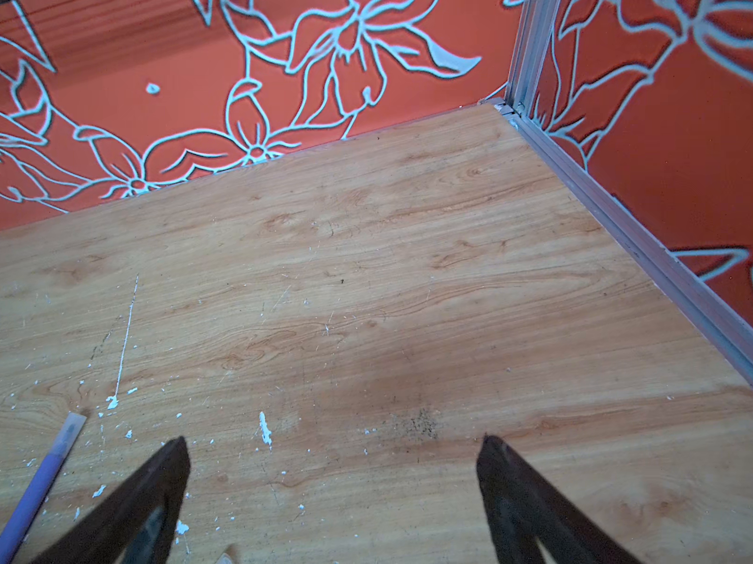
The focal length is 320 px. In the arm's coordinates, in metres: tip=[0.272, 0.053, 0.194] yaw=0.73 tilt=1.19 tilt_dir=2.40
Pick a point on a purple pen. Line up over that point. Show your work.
Purple pen: at (3, 543)
Where the gripper would land: (388, 516)
Error right in the image ≈ -0.313 m
Error up in the image ≈ -0.010 m
Image right, in the arm's axes = (cos(yaw), sin(yaw)) = (cos(0.73), sin(0.73)) = (0.745, 0.667)
Image up, in the arm's axes = (-sin(yaw), cos(yaw)) = (-0.667, 0.745)
Move = error right × image right + error up × image up = -0.313 × (0.745, 0.667) + (-0.010) × (-0.667, 0.745) = (-0.227, -0.216) m
Target = tip + move = (0.272, 0.053) + (-0.227, -0.216) = (0.045, -0.163) m
Length of the move = √((-0.227)² + (-0.216)²) = 0.313 m
Lined up already (within 0.02 m)? 0.313 ≥ 0.02, so no
